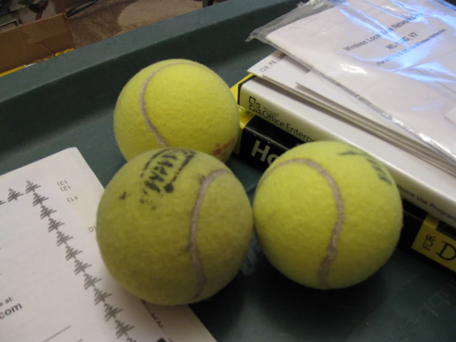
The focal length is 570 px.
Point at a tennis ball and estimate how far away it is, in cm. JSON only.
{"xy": [174, 225], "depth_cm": 23.3}
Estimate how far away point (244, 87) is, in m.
0.338
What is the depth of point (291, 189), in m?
0.255
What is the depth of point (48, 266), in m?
0.290
